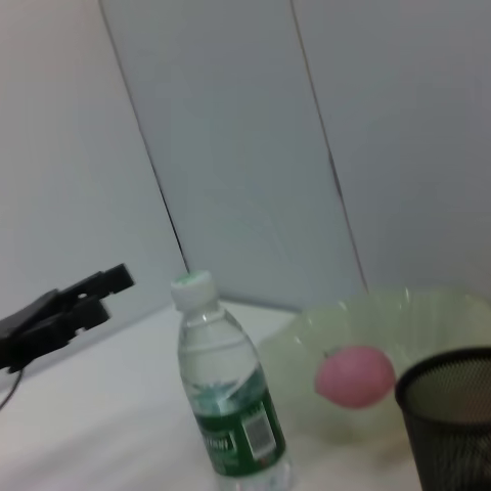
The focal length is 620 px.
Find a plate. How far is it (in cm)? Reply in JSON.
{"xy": [408, 312], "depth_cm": 60.3}
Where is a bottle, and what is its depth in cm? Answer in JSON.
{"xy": [229, 410], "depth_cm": 44.2}
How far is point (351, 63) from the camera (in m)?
0.581
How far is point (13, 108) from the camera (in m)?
0.840
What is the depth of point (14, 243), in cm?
86.0
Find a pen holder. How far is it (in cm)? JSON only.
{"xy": [470, 410], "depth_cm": 38.2}
